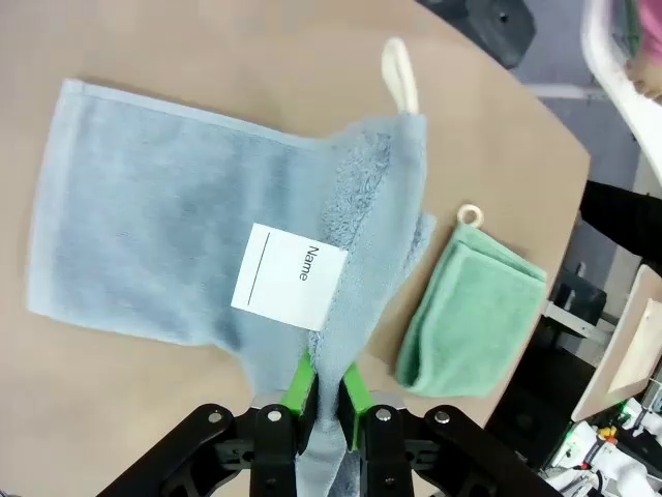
How far back from the lens is pixel (x=643, y=178)? Measure in centimetres. 226.4 cm
If I'm looking through this camera, how far away is pixel (x=508, y=22)? Measure in centimetres. 83.1 cm
nearer the camera? pixel (x=235, y=214) or pixel (x=493, y=401) Pixel (x=235, y=214)
For this image, is the camera closer to pixel (x=513, y=301) or not, when compared with pixel (x=53, y=116)? Nope
How far is pixel (x=397, y=310) from me, looking through this camera? Measure in centimetres. 35.7 cm
